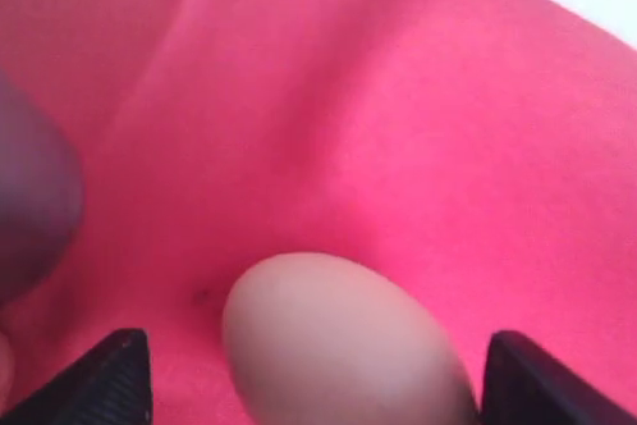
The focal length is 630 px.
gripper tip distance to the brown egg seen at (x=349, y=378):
0.7 centimetres
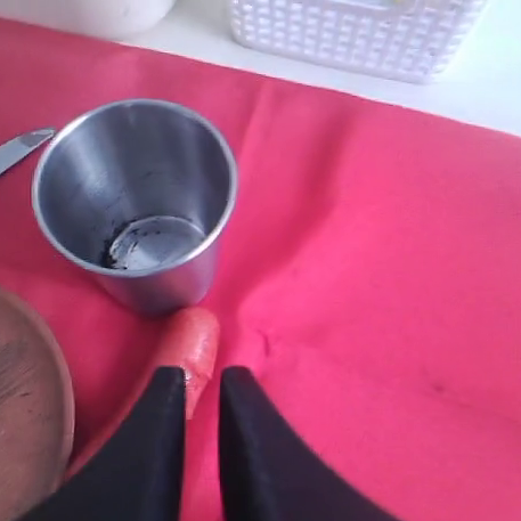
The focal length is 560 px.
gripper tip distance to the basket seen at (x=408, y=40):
24.5 centimetres
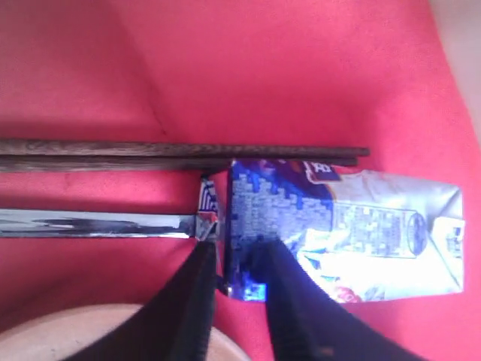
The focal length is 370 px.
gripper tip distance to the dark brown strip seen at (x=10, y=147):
9.6 centimetres
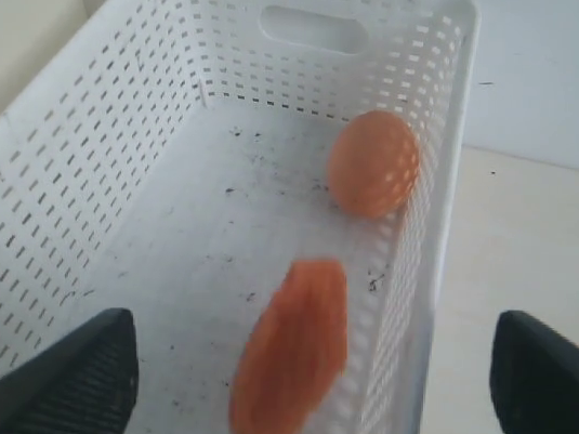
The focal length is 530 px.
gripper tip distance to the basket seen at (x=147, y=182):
17.4 centimetres
